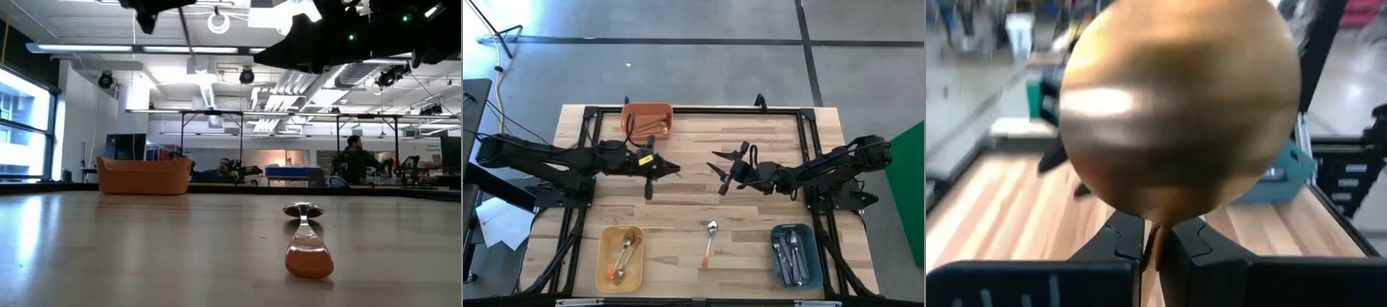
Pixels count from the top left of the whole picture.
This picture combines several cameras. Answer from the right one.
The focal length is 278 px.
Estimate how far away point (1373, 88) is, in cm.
326.7
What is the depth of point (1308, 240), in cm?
44.0
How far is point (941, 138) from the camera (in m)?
2.569
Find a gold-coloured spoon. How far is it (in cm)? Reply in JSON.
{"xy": [1179, 111], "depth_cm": 6.1}
